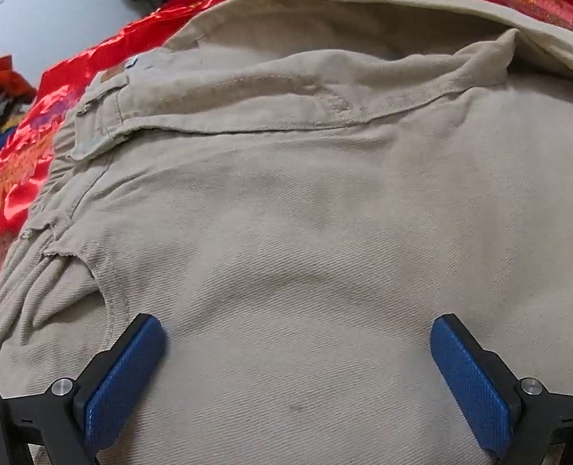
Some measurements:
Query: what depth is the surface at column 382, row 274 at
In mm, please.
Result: 100 millimetres
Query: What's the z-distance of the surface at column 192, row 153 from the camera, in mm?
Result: 147 millimetres
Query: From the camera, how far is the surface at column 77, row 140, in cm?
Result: 17 centimetres
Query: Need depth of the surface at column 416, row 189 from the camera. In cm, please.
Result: 11 centimetres
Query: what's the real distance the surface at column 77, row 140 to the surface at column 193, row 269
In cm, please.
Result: 14 centimetres
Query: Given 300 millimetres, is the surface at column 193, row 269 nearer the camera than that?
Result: Yes
